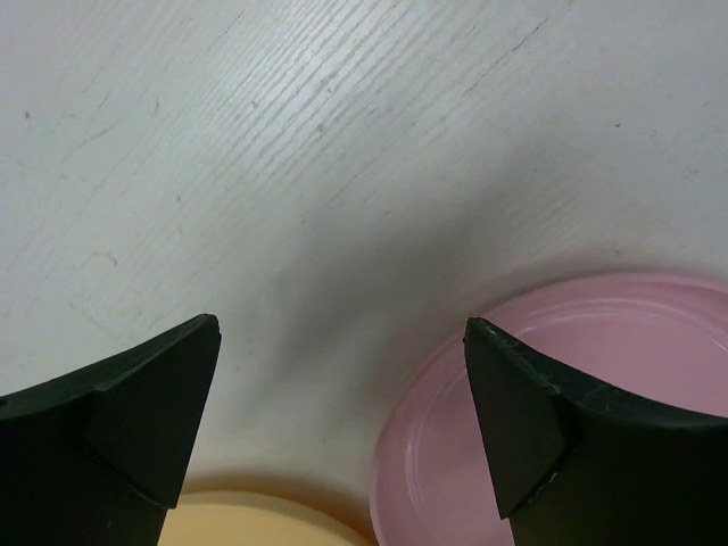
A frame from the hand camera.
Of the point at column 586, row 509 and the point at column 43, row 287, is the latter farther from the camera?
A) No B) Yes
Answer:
B) Yes
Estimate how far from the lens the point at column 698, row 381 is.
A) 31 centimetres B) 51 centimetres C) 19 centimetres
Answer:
C) 19 centimetres
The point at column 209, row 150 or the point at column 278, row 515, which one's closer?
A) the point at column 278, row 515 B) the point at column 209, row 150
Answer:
B) the point at column 209, row 150
